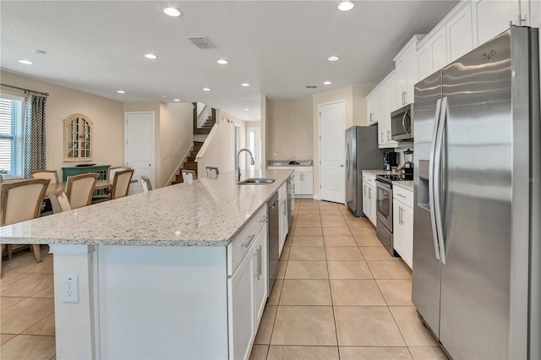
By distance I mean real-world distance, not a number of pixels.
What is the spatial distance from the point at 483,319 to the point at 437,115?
1.01 meters

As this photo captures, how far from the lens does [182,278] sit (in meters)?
1.17

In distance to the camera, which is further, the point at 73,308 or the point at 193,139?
the point at 193,139

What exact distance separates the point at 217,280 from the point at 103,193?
6090 mm

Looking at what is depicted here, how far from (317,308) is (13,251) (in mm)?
3806

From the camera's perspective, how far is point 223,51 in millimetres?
4141

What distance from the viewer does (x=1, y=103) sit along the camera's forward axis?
192 inches

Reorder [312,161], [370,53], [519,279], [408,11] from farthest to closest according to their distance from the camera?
[312,161]
[370,53]
[408,11]
[519,279]

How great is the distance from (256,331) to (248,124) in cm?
1191

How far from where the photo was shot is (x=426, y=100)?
69.8 inches

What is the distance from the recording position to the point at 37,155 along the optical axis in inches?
210

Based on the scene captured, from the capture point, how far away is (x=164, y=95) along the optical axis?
7070mm

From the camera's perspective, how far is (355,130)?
535 cm

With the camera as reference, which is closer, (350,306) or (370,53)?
(350,306)

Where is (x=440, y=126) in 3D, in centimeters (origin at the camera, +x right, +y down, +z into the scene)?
(89, -28, 151)

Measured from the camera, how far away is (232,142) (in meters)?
11.2

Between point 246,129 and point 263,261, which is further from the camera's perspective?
point 246,129

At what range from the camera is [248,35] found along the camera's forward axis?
360 centimetres

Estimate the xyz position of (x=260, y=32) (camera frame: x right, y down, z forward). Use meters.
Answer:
(-0.12, -1.81, 3.54)

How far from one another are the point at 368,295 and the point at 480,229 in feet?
4.41

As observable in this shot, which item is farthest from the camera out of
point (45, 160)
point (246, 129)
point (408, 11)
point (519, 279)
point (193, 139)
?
point (246, 129)

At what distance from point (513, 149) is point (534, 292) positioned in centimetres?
57

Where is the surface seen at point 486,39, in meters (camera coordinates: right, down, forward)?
(1.49, -0.97, 1.99)
